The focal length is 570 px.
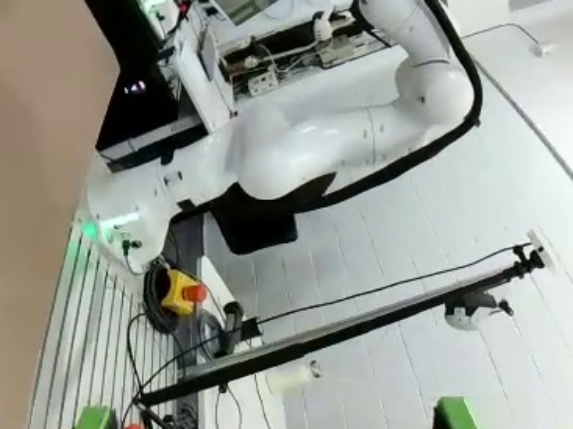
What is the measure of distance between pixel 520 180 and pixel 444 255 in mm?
773

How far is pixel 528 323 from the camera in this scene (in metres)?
2.752

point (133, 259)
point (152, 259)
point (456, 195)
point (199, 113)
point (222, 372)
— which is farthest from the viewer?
point (456, 195)

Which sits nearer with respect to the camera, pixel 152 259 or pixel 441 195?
pixel 152 259

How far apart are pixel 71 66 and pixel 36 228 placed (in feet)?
1.142

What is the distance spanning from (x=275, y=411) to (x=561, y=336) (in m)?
1.798

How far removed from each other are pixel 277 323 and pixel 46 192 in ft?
8.885

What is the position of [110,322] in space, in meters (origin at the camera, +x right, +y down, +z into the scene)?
(-0.311, 0.187, 0.947)

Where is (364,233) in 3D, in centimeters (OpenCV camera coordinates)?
(49.2, 11.5, 353.8)

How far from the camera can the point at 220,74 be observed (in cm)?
273.3

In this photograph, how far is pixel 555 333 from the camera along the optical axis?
266.0 centimetres

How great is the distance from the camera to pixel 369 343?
2985mm

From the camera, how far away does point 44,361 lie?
71.3cm

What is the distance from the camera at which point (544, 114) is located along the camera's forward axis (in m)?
3.784

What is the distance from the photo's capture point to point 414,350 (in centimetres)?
287.6

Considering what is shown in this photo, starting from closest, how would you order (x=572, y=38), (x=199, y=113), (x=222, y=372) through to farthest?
(x=222, y=372) < (x=199, y=113) < (x=572, y=38)

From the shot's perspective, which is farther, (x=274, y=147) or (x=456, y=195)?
(x=456, y=195)

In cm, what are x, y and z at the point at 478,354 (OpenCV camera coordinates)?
(99.6, 71.2, 273.7)

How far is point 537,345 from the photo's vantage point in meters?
2.654

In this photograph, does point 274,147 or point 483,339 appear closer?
point 274,147

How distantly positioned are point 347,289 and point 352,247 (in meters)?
0.323

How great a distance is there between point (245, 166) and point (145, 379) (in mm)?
440

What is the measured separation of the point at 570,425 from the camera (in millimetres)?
2311
